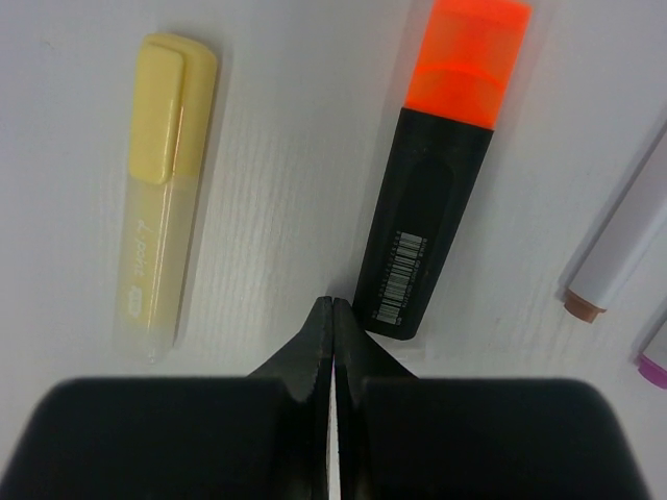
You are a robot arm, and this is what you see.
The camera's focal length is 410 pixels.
[request] What depth does the camera see the point at (197, 181) at?
[reply] 14.1 centimetres
[request] How far is the point at (398, 74) away from the point at (197, 181)?
[reply] 7.5 centimetres
[request] Judge whether the point at (53, 104) lies more than 8.4 centimetres away from the camera. Answer yes or no.
[reply] yes
[request] Tell me the distance from the camera to the point at (398, 74).
[reply] 12.5 centimetres
[request] How far away does the point at (350, 286) sit from the point where this was shot?
[reply] 14.8 centimetres
[request] What's the length of the vector from the point at (137, 43) to the point at (363, 95)?
[reply] 7.8 centimetres
